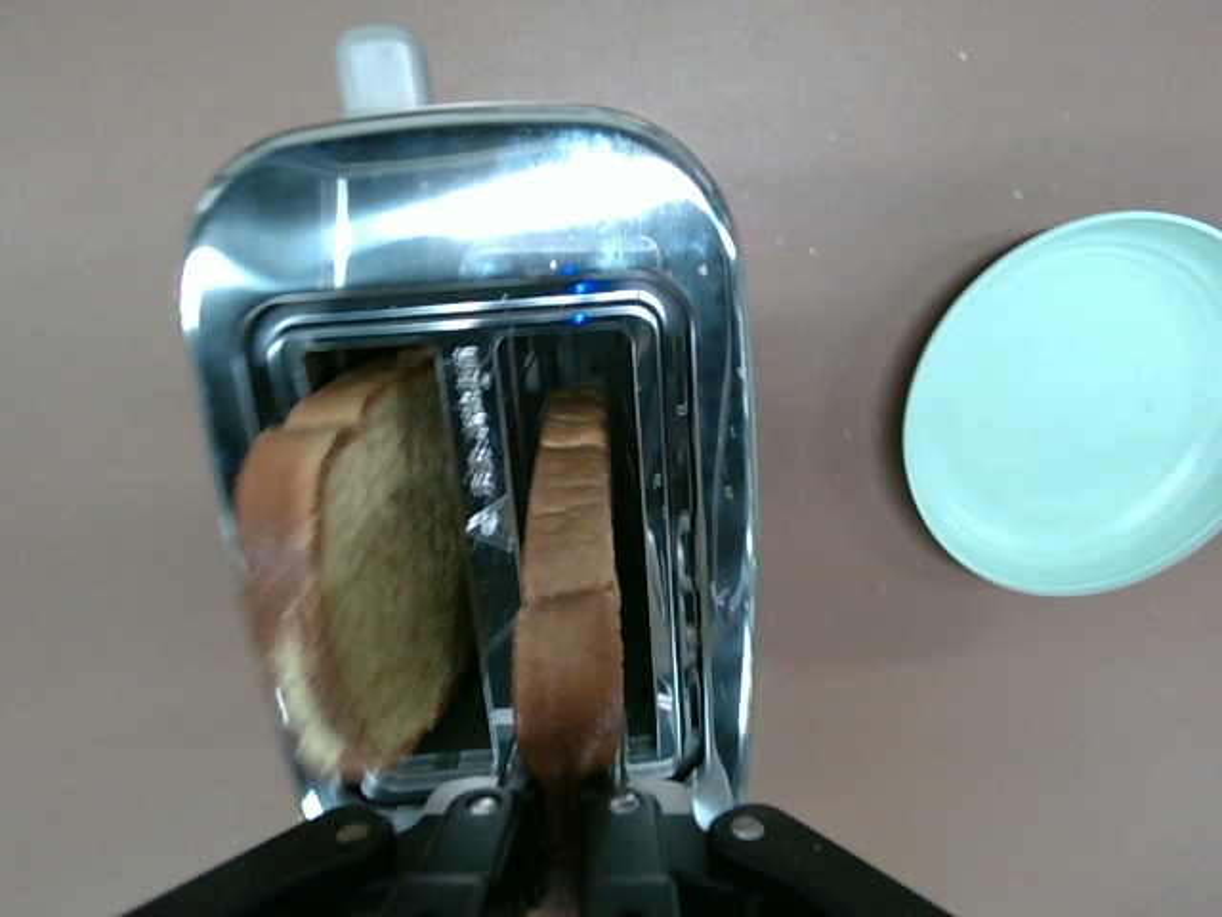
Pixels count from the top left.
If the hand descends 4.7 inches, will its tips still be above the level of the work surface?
Yes.

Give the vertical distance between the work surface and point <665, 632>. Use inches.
7.2

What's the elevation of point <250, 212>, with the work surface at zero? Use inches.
7.2

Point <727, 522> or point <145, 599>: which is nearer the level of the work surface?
point <145, 599>

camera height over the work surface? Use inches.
14.8

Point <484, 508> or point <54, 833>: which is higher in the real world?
point <484, 508>

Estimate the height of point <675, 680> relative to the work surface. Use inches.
7.2

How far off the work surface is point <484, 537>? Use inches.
7.1

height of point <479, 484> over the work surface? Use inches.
7.1

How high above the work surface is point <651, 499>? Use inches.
7.1

